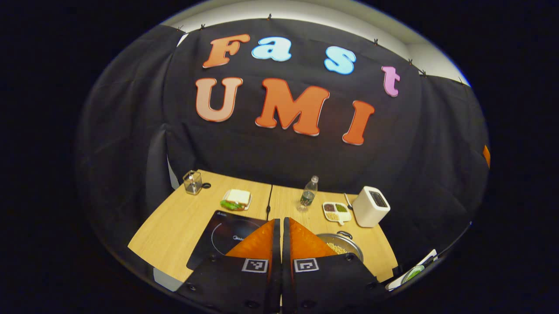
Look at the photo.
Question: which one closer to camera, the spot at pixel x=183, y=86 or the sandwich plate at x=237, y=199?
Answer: sandwich plate at x=237, y=199

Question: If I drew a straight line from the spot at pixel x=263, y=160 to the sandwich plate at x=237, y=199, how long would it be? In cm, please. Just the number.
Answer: 33.5

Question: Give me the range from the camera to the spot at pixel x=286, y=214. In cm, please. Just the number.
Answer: 50.9

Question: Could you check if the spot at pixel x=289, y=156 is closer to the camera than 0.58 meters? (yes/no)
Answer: no

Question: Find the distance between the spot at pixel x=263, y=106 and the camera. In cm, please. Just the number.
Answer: 61.1

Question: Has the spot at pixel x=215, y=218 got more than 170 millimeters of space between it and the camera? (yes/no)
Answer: yes

